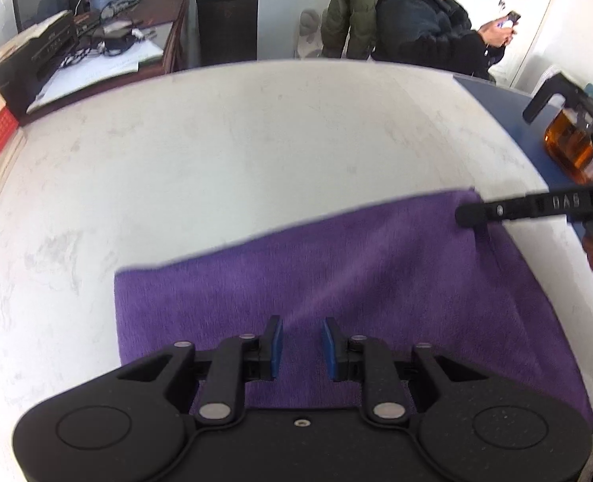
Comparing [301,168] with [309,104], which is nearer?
[301,168]

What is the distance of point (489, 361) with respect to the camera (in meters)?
0.157

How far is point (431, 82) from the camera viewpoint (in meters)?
0.369

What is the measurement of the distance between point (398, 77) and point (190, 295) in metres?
0.389

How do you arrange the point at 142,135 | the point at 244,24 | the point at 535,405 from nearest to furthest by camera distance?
the point at 535,405 < the point at 142,135 < the point at 244,24

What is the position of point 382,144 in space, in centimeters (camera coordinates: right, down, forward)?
(8.3, -9.4, 26.9)

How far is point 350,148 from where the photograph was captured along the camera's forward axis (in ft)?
0.858

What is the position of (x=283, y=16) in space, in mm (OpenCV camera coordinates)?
(-86, -1346, 1396)

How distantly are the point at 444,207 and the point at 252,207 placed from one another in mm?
154

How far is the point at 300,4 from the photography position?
4.426 ft

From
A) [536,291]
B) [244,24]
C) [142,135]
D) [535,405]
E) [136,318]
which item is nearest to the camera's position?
[535,405]

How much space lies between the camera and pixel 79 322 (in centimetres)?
16.1

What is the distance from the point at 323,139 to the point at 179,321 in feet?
0.658

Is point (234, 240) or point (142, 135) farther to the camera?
point (142, 135)

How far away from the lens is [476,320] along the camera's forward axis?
17.1cm

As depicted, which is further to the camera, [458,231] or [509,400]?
[458,231]

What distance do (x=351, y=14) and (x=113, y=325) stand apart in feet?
3.561

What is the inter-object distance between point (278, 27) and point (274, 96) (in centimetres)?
161.8

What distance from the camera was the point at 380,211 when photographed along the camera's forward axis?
216 millimetres

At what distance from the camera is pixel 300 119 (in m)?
0.281

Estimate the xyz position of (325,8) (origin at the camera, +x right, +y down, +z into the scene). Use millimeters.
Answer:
(166, -1426, 1399)

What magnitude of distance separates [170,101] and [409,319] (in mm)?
328

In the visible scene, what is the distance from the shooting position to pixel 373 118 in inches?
11.55
